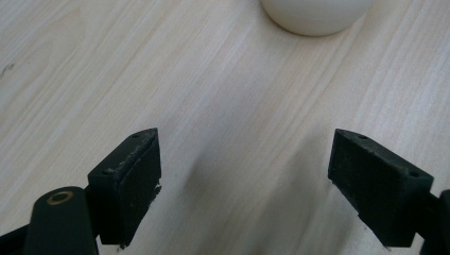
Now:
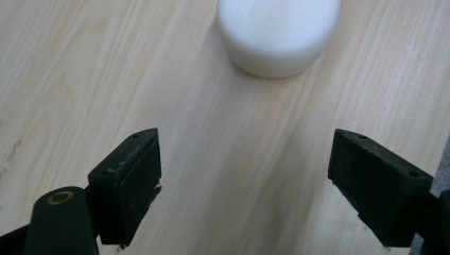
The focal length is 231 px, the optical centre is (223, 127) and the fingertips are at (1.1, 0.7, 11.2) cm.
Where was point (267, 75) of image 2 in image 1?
[301, 31]
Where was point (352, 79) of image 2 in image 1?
[393, 47]
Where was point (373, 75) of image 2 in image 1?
[416, 46]
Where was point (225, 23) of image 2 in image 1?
out of view
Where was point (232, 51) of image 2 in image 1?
out of view
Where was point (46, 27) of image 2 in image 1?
out of view
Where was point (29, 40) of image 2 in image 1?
out of view
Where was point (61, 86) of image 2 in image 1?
[74, 17]
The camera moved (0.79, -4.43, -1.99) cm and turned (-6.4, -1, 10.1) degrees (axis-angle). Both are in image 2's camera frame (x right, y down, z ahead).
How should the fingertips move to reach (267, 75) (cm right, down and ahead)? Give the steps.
Match in image 1: (301, 31)
Lens distortion: small
With the camera's turn undone = (301, 31) rotated by (6.4, 1, -10.1) degrees = (289, -15)
Parallax in y = -15 - 75 = -90 px
Pixels from centre = -15 - 127 = -142 px
Depth = (focal length * move down - pixels from centre * move ahead) / parallax = (231 * (-4.43) - (-142) * (-1.99)) / (-90) = (-1023.33 - 282.58) / (-90) = -1305.91 / (-90) = 14.5 cm
Right of the camera = (x - centre x) * depth / focal length = (267 - 223) * 14.5 / 231 = 2.8 cm
Down from the camera = (y - centre y) * depth / focal length = (75 - 127) * 14.5 / 231 = -3.3 cm
Offset = (right, down, depth) - fingertips = (2.8, -3.3, 14.5) - (1.1, 0.7, 11.2) = (1.7, -4.0, 3.3) cm
Between the fingers? no
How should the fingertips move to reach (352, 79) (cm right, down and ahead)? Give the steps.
Match in image 1: (393, 47)
Lens distortion: small
With the camera's turn undone = (393, 47) rotated by (6.4, 1, -10.1) degrees = (389, -16)
Parallax in y = -16 - 79 = -95 px
Pixels from centre = -16 - 127 = -143 px
Depth = (focal length * move down - pixels from centre * move ahead) / parallax = (231 * (-4.43) - (-143) * (-1.99)) / (-95) = (-1023.33 - 284.57) / (-95) = -1307.9 / (-95) = 13.8 cm
Right of the camera = (x - centre x) * depth / focal length = (352 - 223) * 13.8 / 231 = 7.7 cm
Down from the camera = (y - centre y) * depth / focal length = (79 - 127) * 13.8 / 231 = -2.9 cm
Offset = (right, down, depth) - fingertips = (7.7, -2.9, 13.8) - (1.1, 0.7, 11.2) = (6.6, -3.6, 2.6) cm
Between the fingers? no
